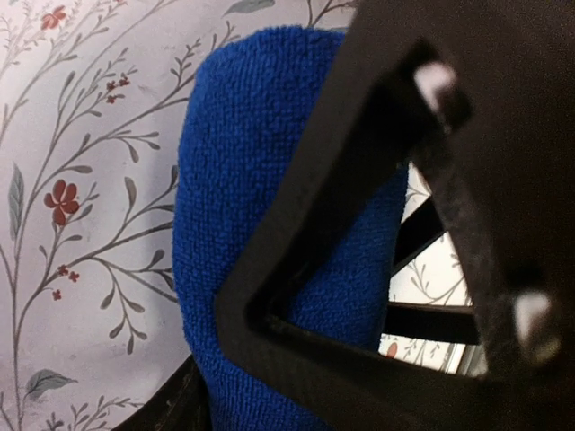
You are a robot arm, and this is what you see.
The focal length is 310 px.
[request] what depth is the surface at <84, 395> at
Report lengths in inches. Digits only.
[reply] 3.3
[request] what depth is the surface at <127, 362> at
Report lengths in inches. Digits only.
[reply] 3.6
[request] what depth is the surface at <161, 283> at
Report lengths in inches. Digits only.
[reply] 3.9
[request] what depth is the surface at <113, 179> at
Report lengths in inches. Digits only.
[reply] 3.8
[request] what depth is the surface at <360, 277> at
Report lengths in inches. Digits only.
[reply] 2.5
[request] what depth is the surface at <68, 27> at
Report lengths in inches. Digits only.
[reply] 3.7
